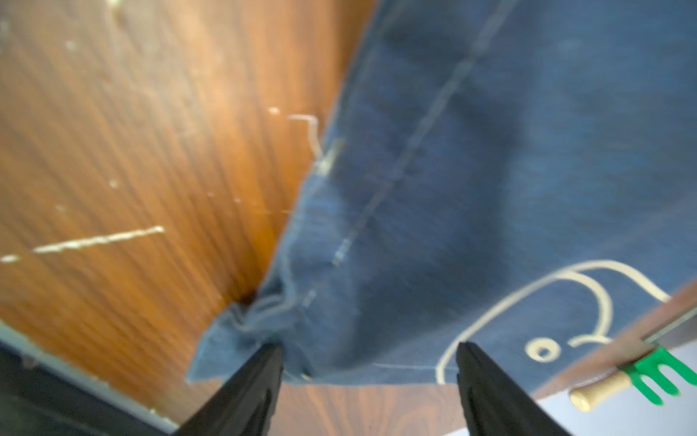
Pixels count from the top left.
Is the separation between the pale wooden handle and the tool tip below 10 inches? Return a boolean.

false

